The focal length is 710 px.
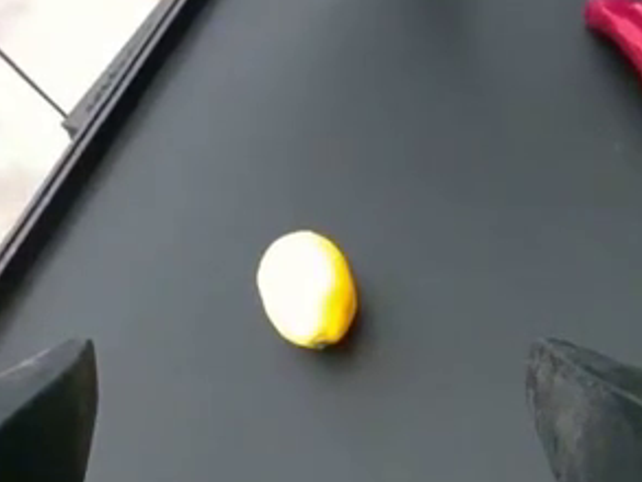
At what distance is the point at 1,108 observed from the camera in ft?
7.685

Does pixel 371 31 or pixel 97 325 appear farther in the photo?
pixel 371 31

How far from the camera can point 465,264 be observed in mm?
393

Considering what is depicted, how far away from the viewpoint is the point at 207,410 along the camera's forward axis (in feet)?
1.285

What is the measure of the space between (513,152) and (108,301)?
272mm

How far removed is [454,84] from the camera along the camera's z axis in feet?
1.542

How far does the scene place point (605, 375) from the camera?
0.093 m

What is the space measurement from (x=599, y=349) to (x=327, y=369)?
13.3 cm

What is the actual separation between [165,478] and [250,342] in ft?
0.291

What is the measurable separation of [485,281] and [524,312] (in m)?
0.027

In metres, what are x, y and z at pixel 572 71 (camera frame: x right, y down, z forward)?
(0.149, -0.101, 0.444)

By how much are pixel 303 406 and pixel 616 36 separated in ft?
0.882

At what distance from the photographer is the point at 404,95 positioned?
0.481 m

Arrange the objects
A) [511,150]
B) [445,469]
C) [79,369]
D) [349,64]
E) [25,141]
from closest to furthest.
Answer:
[79,369]
[445,469]
[511,150]
[349,64]
[25,141]

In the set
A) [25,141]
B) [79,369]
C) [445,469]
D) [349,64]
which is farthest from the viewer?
[25,141]

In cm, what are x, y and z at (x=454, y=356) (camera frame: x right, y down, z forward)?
(6.6, 5.8, 36.5)

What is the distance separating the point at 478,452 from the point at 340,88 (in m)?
0.274

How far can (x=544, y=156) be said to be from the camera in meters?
0.415

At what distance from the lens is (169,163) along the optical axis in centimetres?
52.2

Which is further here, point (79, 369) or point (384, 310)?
point (384, 310)

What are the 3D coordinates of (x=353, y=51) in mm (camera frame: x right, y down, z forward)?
(22, -137, 522)

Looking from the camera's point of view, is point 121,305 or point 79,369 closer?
point 79,369

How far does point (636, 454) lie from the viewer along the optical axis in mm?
85
